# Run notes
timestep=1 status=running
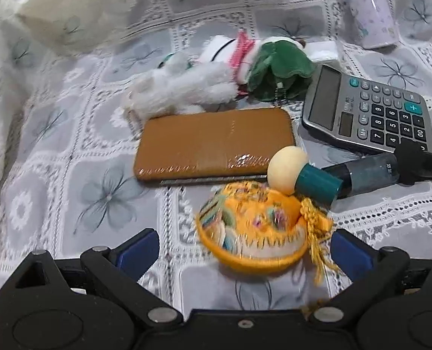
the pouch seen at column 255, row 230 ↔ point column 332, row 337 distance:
111 mm
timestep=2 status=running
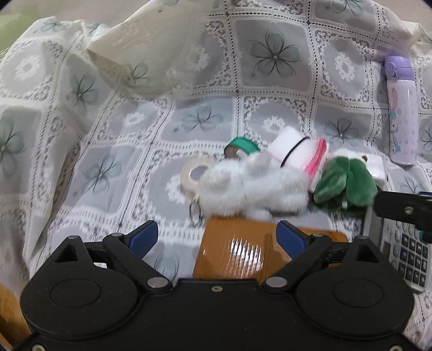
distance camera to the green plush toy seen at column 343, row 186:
182 mm
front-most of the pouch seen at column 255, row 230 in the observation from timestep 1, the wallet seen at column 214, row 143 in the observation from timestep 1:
The pouch
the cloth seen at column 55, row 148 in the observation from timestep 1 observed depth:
314 mm
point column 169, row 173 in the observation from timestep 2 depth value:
257 mm
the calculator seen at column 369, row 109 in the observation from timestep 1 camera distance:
265 mm
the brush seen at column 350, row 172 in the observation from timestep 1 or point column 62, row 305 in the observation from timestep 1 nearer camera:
Point column 62, row 305 in the observation from timestep 1
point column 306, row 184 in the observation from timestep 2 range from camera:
196 mm
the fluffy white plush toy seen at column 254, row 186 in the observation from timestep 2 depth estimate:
184 mm
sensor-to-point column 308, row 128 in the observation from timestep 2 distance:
316 mm
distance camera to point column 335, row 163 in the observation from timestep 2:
198 mm
